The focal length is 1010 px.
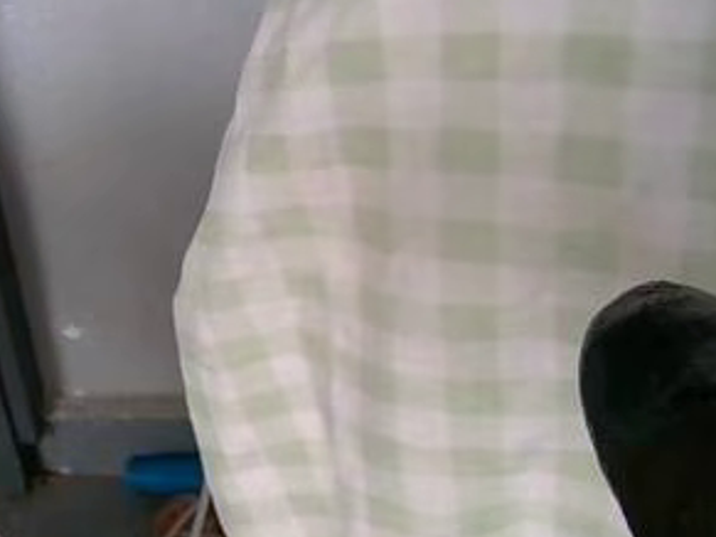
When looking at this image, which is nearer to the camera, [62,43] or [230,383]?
[230,383]

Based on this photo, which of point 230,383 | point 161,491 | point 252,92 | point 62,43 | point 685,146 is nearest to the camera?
point 685,146

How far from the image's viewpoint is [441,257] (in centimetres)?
24.5

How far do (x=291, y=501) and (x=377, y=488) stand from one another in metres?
0.049

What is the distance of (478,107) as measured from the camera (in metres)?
0.229

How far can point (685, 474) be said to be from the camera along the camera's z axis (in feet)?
0.289

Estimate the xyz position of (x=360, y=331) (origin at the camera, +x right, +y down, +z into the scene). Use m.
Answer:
(0.000, 0.016, 0.265)

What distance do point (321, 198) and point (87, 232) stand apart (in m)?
0.693

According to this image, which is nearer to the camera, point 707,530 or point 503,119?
point 707,530

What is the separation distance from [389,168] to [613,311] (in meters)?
0.139

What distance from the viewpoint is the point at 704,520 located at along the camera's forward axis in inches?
3.37

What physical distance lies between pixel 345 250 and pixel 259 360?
0.182ft

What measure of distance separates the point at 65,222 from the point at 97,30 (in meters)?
0.188

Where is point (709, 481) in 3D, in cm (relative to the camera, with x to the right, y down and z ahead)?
(2.8, 1.7, 8.4)

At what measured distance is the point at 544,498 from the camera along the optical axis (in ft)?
0.870

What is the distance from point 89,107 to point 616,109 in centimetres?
68.9

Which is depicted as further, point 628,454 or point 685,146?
point 685,146

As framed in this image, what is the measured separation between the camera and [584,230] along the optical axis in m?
0.232

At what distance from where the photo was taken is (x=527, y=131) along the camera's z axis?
0.747ft

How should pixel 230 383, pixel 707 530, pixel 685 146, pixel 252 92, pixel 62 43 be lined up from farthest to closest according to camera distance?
pixel 62 43, pixel 230 383, pixel 252 92, pixel 685 146, pixel 707 530

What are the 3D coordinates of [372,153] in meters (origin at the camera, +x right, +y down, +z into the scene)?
(0.003, -0.028, 0.243)

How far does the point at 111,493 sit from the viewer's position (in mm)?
1021

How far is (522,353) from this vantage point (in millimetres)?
248
